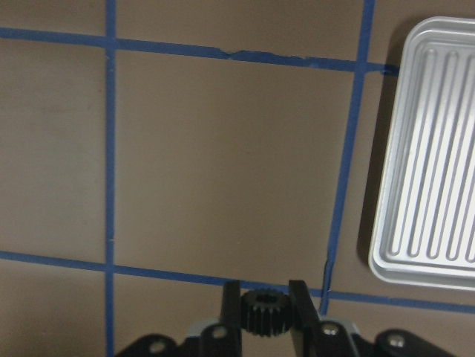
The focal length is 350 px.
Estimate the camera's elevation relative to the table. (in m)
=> 0.348
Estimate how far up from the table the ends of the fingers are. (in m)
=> 0.204
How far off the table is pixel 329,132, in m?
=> 0.000
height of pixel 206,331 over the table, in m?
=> 0.251
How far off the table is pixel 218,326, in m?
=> 0.247
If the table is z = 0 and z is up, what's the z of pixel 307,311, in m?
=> 0.238
